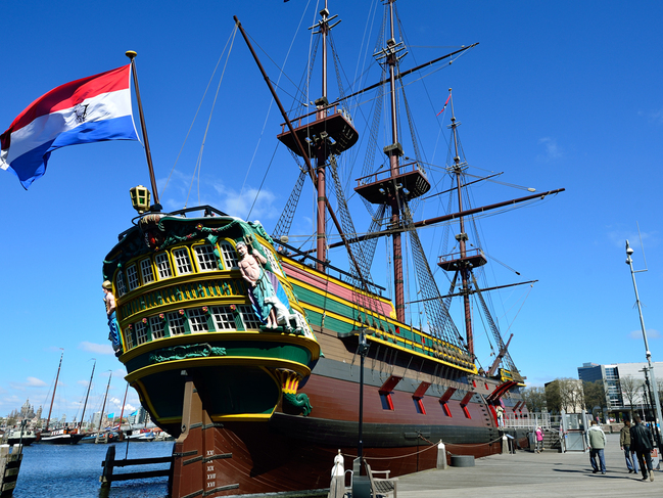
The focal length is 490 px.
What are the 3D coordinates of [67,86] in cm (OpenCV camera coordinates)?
(-669, -411, 1249)

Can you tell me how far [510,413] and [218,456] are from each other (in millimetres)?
32256

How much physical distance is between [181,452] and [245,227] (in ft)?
21.8

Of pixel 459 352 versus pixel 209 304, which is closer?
pixel 209 304

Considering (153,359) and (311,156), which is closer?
(153,359)

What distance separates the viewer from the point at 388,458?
60.9ft

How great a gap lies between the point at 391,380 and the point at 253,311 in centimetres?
818

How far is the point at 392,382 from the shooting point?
19.8 m

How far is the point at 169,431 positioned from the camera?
1653 cm

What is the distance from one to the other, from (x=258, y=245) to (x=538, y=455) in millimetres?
22332

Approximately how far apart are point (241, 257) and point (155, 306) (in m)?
3.29

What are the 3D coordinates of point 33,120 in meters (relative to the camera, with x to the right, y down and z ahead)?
(-7.52, -3.23, 12.42)

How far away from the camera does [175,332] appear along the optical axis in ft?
47.9

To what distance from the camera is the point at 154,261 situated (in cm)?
1436

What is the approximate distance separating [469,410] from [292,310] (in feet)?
61.6

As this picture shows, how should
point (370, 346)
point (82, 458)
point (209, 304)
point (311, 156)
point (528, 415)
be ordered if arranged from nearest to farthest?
point (209, 304), point (370, 346), point (311, 156), point (528, 415), point (82, 458)

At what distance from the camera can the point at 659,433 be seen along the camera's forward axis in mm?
16232

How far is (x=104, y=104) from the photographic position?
12343mm

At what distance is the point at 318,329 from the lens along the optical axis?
55.6 feet

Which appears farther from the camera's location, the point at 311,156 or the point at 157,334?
the point at 311,156

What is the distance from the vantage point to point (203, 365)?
47.4 ft

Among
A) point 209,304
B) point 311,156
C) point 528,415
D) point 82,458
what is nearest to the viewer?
point 209,304

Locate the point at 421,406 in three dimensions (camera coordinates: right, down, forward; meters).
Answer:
(4.11, 7.22, 22.58)
